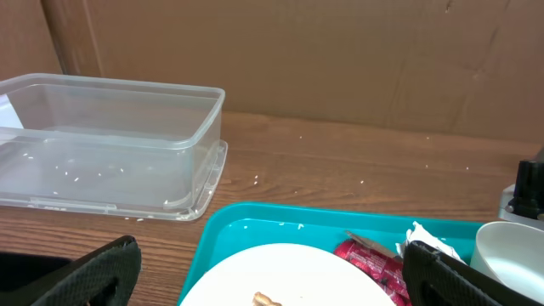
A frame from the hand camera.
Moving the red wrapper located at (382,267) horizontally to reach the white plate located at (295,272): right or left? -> left
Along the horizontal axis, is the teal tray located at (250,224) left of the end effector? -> Yep
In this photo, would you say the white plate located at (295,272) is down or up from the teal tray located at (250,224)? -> down
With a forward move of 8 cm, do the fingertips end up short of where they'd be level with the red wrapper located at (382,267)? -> Yep
